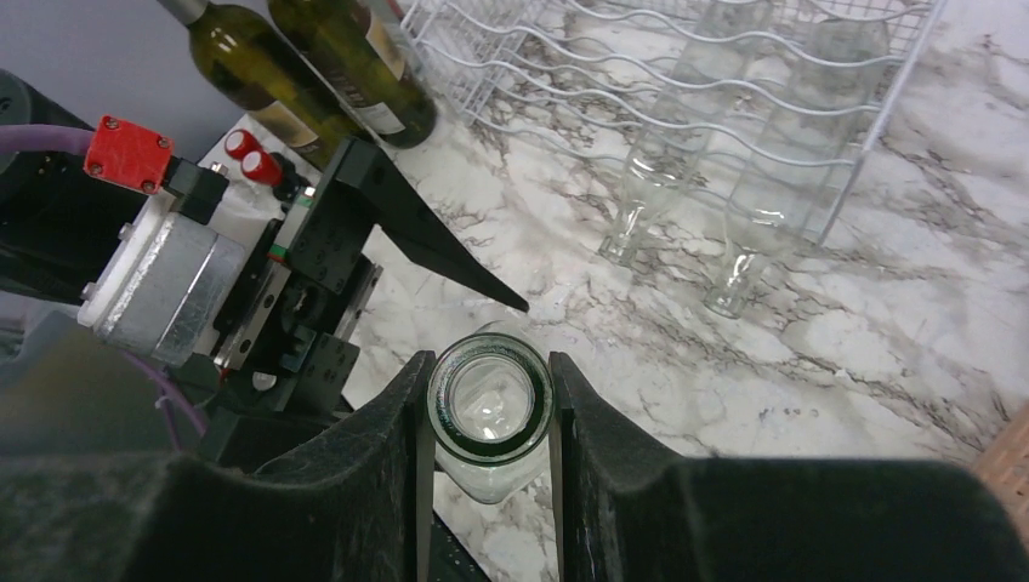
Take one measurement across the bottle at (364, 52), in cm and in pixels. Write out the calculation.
Actual size: about 7.0 cm
Edge pixels: (330, 84), (385, 34)
Size in pixels = sqrt((385 - 330)^2 + (84 - 34)^2) = 74 px
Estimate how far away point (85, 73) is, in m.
0.596
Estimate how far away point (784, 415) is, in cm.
40.3
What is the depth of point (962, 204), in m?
0.409
